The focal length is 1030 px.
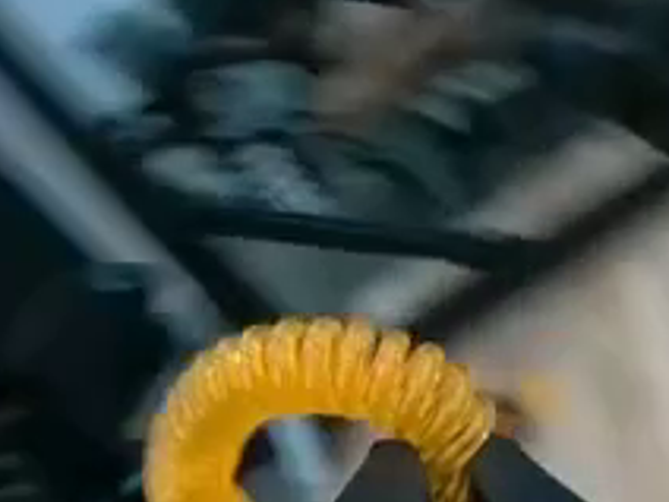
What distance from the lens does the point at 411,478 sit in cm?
9.5

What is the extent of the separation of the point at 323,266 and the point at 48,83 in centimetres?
26.4

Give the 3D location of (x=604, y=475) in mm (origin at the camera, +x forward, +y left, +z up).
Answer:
(614, -164, -137)

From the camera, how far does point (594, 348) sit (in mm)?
727

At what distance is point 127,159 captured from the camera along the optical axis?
0.803 meters

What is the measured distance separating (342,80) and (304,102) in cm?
8.7

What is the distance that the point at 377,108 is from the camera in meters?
1.940

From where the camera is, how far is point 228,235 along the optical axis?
2.728ft

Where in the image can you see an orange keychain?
(304, 402)

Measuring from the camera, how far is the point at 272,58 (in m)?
2.087

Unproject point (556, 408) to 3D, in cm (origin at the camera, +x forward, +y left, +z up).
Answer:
(70.5, -15.5, -11.0)

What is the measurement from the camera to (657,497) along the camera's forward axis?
56.8 cm

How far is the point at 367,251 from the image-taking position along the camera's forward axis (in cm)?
81.7

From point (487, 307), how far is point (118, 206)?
0.312 metres
